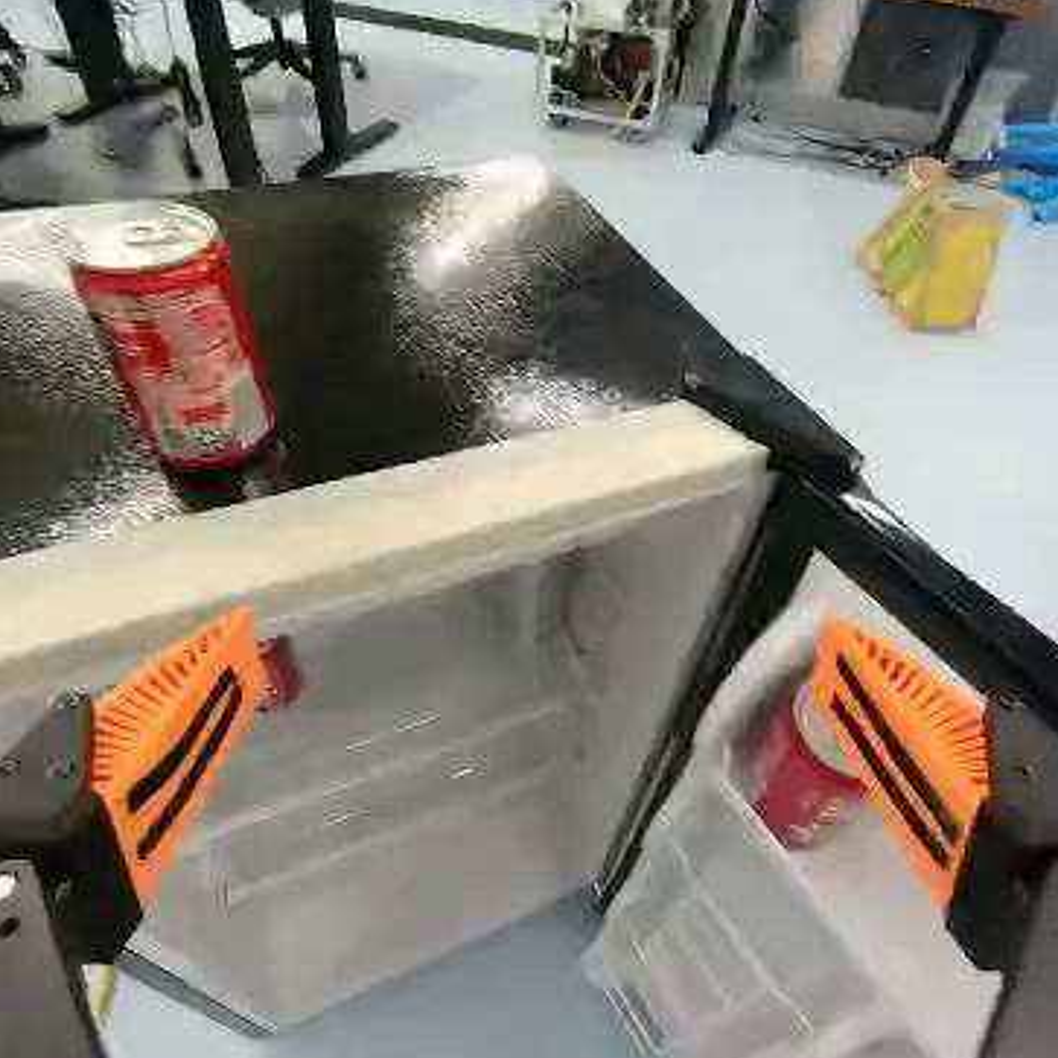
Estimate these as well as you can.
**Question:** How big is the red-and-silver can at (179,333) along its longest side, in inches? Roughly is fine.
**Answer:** 4 in.

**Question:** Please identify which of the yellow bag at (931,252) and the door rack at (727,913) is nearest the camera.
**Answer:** The door rack.

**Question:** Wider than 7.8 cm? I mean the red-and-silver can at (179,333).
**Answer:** No.

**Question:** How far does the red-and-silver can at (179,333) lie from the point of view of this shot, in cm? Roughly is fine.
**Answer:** 27 cm.

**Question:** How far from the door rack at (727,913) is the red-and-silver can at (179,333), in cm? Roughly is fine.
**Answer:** 47 cm.

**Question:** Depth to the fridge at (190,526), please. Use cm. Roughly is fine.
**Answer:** 30 cm.

